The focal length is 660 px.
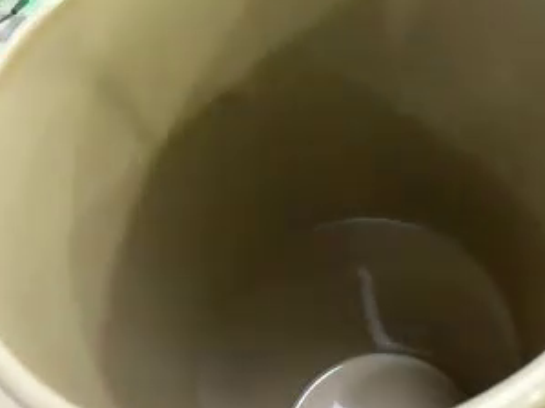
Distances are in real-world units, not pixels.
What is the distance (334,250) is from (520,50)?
67 millimetres

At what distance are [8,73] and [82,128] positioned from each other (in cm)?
1.8

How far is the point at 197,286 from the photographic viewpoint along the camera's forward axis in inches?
5.40

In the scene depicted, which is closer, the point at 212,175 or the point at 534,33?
the point at 534,33

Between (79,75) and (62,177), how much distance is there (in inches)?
0.65

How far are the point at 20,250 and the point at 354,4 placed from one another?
6.9cm

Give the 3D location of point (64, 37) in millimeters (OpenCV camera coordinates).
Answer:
(-33, -26, 98)

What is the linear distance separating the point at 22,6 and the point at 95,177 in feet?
2.981

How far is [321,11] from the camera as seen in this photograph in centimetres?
11.4

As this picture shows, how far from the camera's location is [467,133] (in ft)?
0.384

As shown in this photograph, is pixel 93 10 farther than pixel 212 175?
No

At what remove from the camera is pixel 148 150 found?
0.385ft

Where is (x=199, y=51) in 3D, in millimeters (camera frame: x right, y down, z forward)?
(-13, -27, 115)

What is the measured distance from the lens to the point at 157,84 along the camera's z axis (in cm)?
11.4

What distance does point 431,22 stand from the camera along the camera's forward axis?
109mm

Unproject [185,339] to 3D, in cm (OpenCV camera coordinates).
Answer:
(-1.9, 2.8, 13.6)

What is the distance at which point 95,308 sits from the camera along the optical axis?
108mm

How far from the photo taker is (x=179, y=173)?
12.4 centimetres

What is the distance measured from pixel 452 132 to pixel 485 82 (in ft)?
0.045

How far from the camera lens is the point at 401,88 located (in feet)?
0.393
